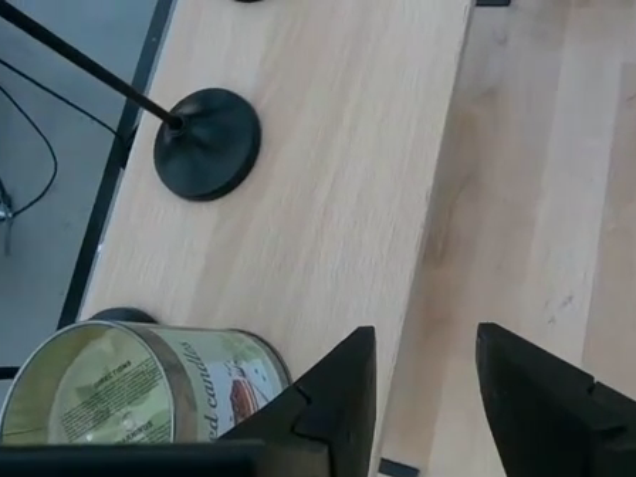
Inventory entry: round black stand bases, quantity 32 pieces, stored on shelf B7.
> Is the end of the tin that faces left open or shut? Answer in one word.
Open
> The candle tin located at x=135, y=405 — how far ahead of the fingertips along the approach axis (millimetres)?
49 mm
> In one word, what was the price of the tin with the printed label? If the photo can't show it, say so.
Unknown
> how do i move the hand so it points straight at the candle tin located at x=135, y=405, left/right and up/down
Give it in millimetres.
104 mm left, 57 mm down
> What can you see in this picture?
Your black gripper fingers are near a pale wooden board, on which there is a tin with a green and white label and a round black base with a thin rod.
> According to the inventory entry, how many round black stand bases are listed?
32 pieces
